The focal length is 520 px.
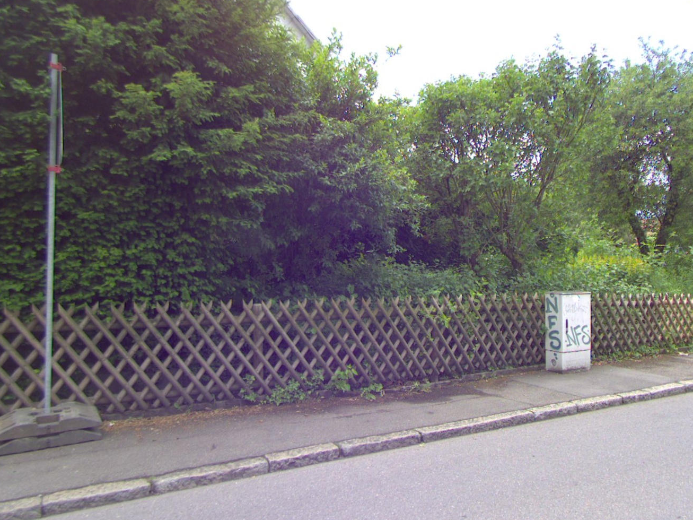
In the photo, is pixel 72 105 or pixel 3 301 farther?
pixel 72 105

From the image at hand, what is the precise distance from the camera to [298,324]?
5820 millimetres

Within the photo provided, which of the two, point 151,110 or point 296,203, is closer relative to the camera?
point 151,110

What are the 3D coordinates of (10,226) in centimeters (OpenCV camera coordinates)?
(-291, -28, 458)

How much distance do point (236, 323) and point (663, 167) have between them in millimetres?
13256

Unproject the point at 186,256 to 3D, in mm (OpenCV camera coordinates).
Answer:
(-1658, -41, 5439)

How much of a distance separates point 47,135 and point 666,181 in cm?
1496

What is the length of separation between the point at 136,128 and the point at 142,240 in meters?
1.11

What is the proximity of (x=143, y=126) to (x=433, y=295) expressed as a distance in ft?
12.9

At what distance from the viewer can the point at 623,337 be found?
8.74m

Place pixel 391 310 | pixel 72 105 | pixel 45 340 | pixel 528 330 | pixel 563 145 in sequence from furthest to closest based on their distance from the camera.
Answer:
pixel 563 145 → pixel 528 330 → pixel 391 310 → pixel 72 105 → pixel 45 340

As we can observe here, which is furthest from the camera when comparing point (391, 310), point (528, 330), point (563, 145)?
point (563, 145)

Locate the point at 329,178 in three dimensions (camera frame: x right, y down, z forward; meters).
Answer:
(-0.19, -0.85, 5.68)

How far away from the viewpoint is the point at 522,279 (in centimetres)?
814

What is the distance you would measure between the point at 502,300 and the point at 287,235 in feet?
15.3

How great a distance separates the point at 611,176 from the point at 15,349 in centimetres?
1330

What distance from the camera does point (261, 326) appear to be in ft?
18.2

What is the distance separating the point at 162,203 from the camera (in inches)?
205

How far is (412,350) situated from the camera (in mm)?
6609

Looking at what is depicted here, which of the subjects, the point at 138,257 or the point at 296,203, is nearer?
the point at 138,257

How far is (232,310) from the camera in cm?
624

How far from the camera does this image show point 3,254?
4.58 meters

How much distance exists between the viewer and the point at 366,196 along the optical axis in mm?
6128
